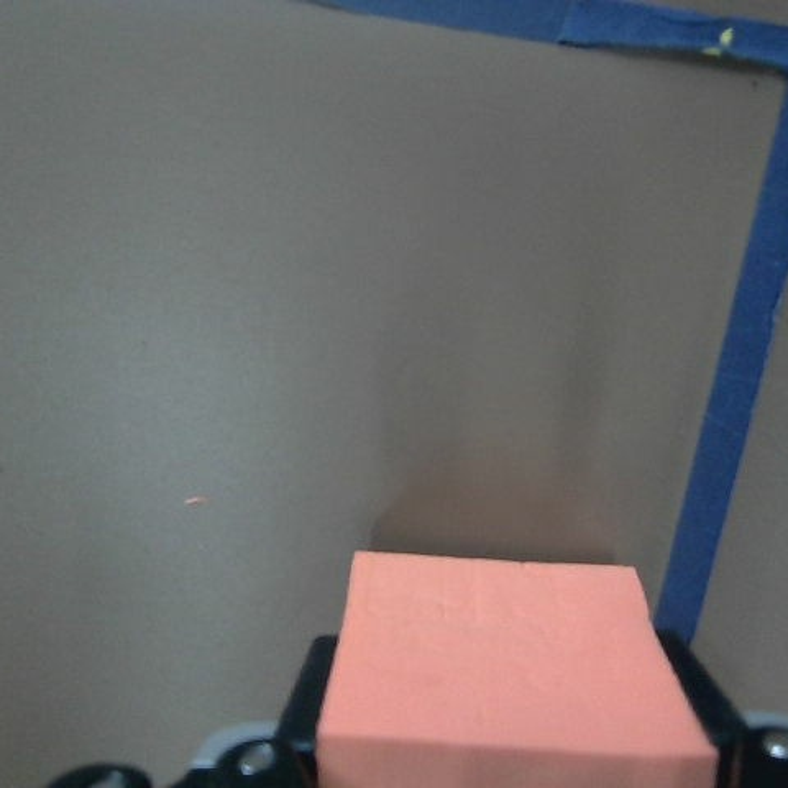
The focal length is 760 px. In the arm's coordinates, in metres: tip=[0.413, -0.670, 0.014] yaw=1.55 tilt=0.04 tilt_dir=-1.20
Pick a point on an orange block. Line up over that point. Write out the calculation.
Orange block: pixel (486, 673)
Where the gripper would land: (490, 638)
Offset right in the image ≈ -0.001 m
Offset up in the image ≈ 0.019 m (measured in the arm's xy plane; from this camera angle, the point appears below the landing spot)
Image right, in the arm's axes = (cos(yaw), sin(yaw)) = (cos(1.55), sin(1.55)) = (0.021, 1.000)
Image up, in the arm's axes = (-sin(yaw), cos(yaw)) = (-1.000, 0.021)
Move = offset right × image right + offset up × image up = -0.001 × (0.021, 1.000) + 0.019 × (-1.000, 0.021) = (-0.019, -0.001) m
Target = tip + move = (0.413, -0.670) + (-0.019, -0.001) = (0.394, -0.671) m
Distance to move = √((-0.019)² + (-0.001)²) = 0.019 m
Lined up before moving (within 0.02 m)? 0.019 < 0.02, so yes
